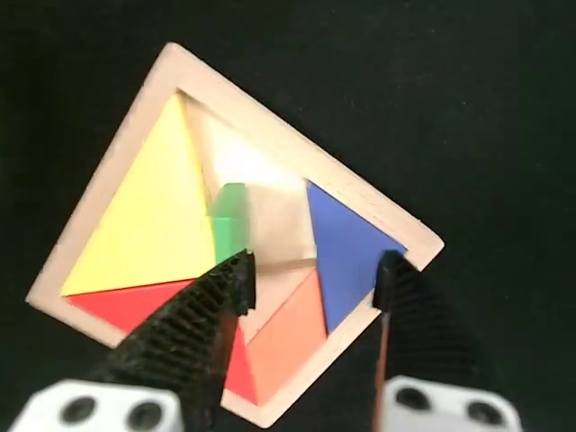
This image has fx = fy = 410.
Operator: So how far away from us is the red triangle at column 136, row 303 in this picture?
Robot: Around 17.7 centimetres
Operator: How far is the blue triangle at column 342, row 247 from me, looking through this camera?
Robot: Around 17.0 centimetres
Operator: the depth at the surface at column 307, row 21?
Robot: Around 14.5 centimetres
